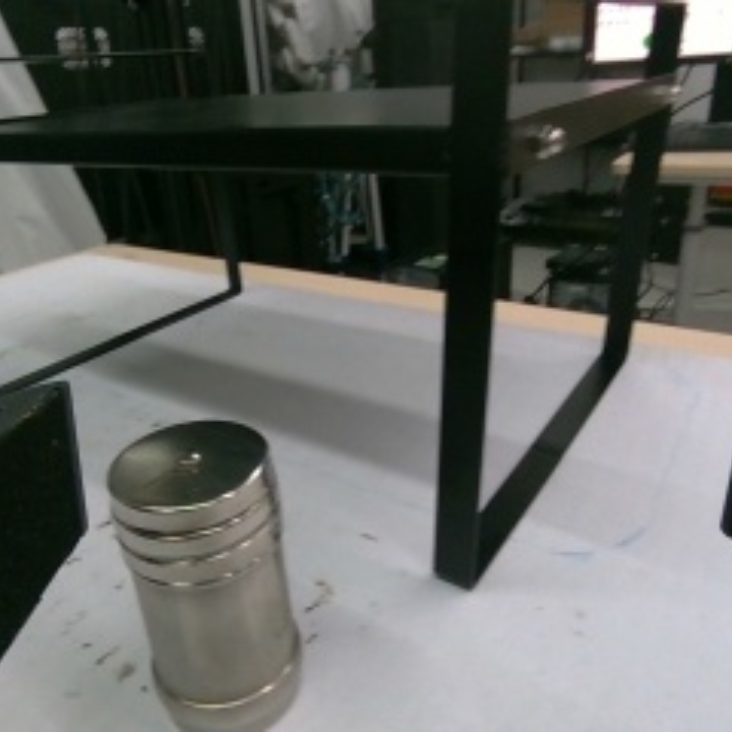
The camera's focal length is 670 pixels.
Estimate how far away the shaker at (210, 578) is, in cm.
16.2
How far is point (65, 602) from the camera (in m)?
0.23
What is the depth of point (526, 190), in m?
3.38
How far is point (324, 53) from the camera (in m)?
2.67
